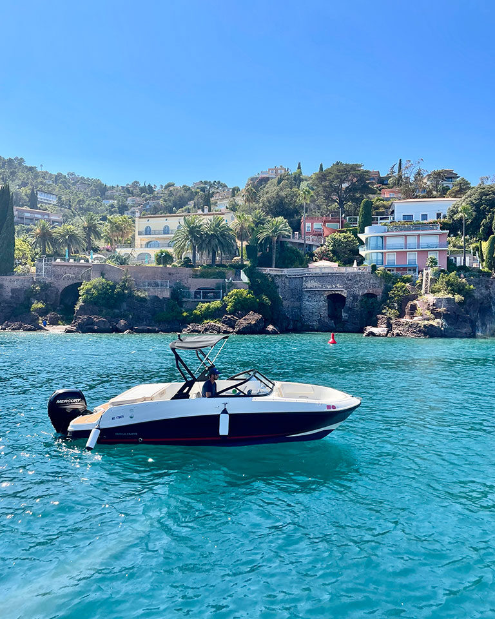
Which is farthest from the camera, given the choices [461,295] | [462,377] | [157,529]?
[461,295]

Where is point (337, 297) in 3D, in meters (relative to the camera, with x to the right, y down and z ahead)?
(13.58, -1.80, 70.25)

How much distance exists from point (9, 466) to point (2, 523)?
12.5 ft

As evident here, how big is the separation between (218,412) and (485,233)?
2596 inches

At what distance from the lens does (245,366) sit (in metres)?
32.9

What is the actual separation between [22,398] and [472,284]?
56401 mm

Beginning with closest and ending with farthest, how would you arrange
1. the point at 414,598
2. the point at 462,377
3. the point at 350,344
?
the point at 414,598, the point at 462,377, the point at 350,344

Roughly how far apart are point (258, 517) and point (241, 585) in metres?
2.63

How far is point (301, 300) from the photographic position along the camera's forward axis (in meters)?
67.9

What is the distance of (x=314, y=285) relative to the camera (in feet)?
220

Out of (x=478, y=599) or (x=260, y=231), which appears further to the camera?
(x=260, y=231)

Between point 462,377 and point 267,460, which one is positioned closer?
point 267,460

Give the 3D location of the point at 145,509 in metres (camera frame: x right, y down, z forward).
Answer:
(-2.60, 5.10, 11.85)

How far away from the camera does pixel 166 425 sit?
15.9 meters

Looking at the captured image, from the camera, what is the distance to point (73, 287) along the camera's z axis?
226ft

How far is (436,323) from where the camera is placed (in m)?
56.3

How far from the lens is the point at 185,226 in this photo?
6975 cm

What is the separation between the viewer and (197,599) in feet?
27.9

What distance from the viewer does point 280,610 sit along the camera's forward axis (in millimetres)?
8227

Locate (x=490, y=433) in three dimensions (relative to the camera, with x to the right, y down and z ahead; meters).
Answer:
(9.36, 4.77, 17.89)

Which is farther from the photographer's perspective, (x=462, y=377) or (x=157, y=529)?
(x=462, y=377)

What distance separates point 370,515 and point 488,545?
2605 millimetres

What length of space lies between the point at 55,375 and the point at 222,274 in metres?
41.4
